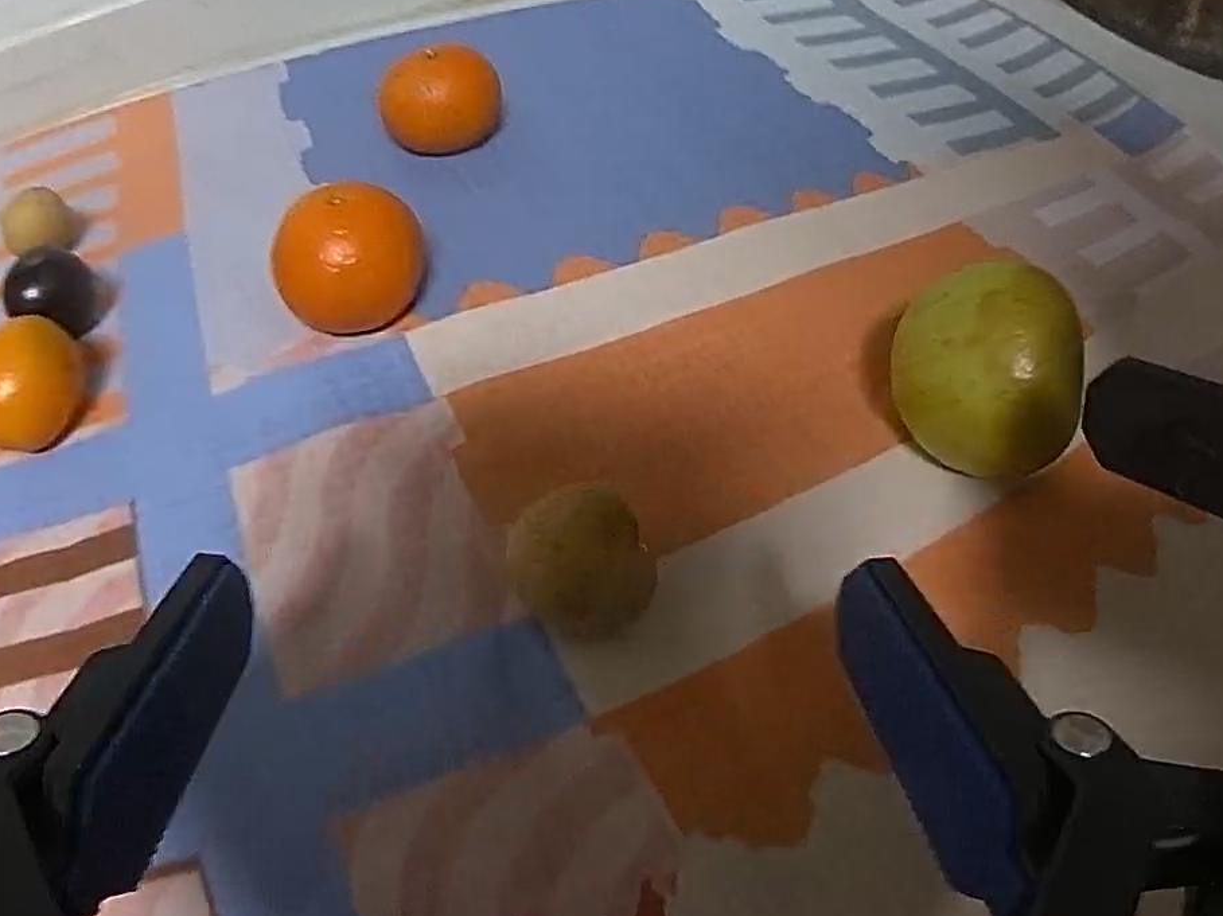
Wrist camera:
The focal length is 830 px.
Input: Seen through the front of a slide of this image, which side holds the orange fruit at (347, 257), right or left?
Output: Left.
Input: If the photo were cut along a vertical line running between the yellow-green fruit at (990, 347) and the orange fruit at (347, 257), which piece would hold the orange fruit at (347, 257), the right or left one?
Output: Left.
